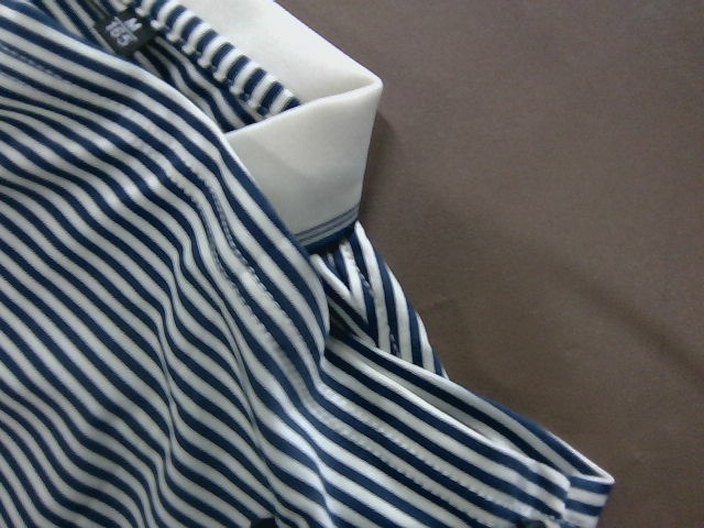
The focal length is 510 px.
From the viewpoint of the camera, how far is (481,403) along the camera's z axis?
14.3cm

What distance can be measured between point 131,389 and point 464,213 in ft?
0.376

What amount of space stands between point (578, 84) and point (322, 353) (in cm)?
11.1

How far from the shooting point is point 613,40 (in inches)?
6.01

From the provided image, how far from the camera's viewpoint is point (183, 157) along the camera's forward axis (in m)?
0.148

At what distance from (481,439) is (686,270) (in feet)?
0.255

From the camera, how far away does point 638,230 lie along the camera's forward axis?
0.150 metres

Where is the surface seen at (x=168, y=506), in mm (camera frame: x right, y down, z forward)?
(-56, 74, 154)

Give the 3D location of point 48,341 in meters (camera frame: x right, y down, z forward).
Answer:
(-0.095, 0.025, 0.158)

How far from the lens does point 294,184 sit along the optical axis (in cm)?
14.4

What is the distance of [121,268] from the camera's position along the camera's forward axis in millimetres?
155

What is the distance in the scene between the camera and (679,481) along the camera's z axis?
146 mm

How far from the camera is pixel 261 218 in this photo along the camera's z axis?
0.456ft

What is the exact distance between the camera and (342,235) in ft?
0.492

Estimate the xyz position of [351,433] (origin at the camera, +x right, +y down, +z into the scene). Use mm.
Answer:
(-1, 49, 145)

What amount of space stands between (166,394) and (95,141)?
3.09 inches

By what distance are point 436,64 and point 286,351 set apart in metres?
0.098

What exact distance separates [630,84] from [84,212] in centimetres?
16.9
